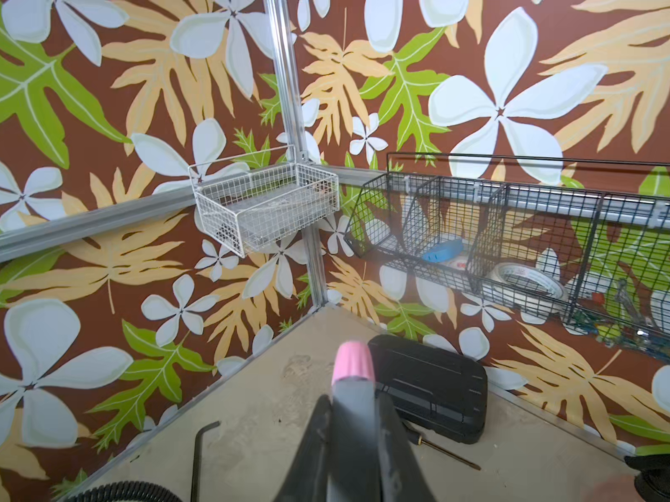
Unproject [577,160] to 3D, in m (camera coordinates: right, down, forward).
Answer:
(0.308, -0.108, 0.339)

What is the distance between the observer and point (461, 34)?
0.41 m

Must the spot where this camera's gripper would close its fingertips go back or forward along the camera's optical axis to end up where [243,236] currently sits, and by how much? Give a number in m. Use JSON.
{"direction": "forward", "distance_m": 0.407}

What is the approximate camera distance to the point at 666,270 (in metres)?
0.34

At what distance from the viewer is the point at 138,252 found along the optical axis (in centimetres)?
54.5

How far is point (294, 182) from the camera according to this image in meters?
0.73

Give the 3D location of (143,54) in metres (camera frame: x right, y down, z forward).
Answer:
(-0.317, -0.305, 0.486)

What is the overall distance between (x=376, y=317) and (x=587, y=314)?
1.747ft

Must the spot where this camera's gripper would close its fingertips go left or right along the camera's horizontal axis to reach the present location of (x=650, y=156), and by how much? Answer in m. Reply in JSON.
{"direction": "right", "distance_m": 0.373}

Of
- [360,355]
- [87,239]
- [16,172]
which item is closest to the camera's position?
[360,355]

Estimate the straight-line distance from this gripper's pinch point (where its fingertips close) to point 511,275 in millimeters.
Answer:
404

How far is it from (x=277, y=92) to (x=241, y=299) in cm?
48.1

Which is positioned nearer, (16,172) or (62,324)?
(16,172)

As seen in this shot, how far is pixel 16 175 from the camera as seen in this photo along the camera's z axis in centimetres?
41.8

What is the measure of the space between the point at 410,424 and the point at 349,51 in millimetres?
676

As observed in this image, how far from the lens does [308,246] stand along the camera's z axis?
84.5cm

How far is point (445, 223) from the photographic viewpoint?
1.740 feet

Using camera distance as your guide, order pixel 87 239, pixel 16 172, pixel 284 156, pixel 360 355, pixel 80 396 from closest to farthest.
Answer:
pixel 360 355
pixel 16 172
pixel 87 239
pixel 80 396
pixel 284 156

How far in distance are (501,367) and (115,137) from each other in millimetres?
822

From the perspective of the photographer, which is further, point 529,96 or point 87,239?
point 87,239

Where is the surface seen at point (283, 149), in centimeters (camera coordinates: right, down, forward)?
(-12.8, -24.0, 72.1)

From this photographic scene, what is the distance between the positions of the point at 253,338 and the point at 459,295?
545 mm

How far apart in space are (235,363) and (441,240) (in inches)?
23.53

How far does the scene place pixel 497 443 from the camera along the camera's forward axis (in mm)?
479

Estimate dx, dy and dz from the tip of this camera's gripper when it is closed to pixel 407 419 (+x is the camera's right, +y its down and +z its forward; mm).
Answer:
(132, 246, 428)

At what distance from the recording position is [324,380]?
64.1cm

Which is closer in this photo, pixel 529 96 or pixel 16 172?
pixel 529 96
